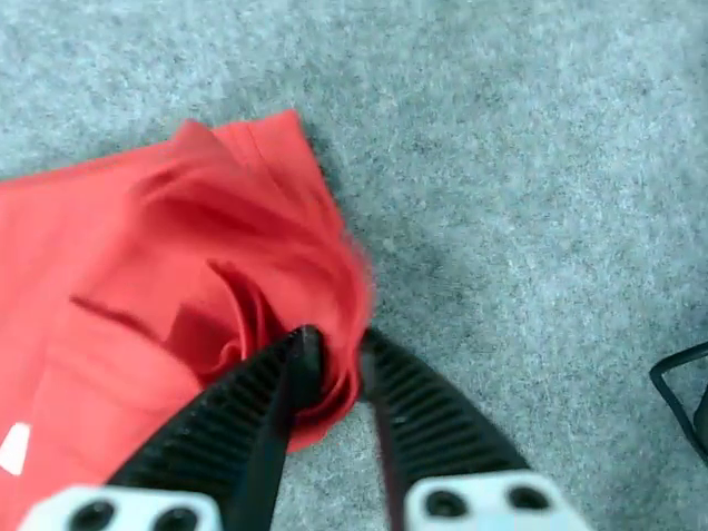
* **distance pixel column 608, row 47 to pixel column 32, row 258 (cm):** 24.7
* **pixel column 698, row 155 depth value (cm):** 23.0
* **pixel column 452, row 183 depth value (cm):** 21.8
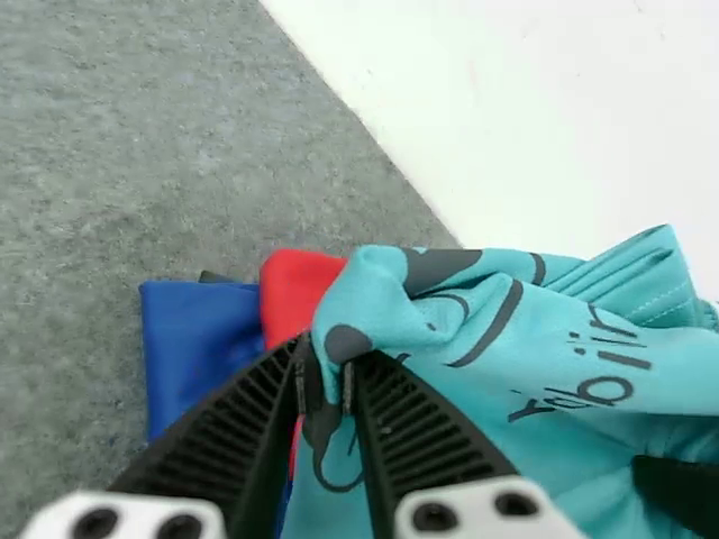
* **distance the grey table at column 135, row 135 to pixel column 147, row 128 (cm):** 1.2
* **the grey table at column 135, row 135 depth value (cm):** 34.3
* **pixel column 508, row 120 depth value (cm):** 45.0
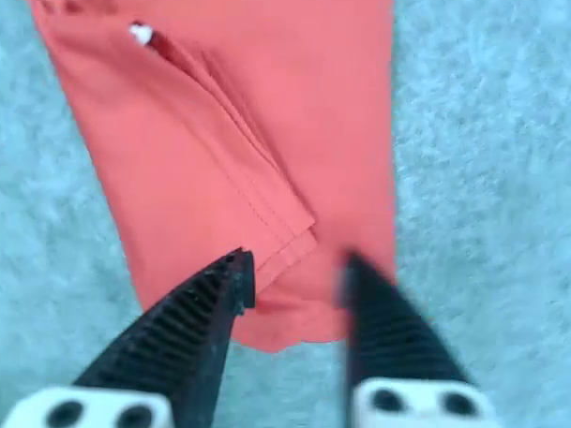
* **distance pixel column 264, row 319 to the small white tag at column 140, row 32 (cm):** 14.2
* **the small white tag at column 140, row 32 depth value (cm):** 16.3
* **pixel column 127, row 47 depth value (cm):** 16.4
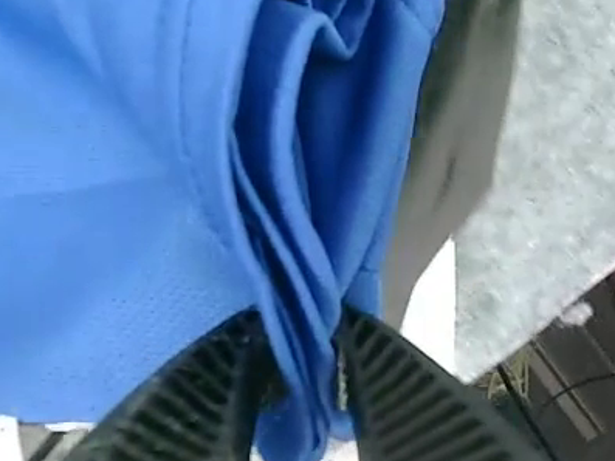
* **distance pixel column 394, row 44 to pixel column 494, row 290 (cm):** 11.5
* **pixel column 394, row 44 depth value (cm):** 17.2
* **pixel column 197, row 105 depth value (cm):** 11.8
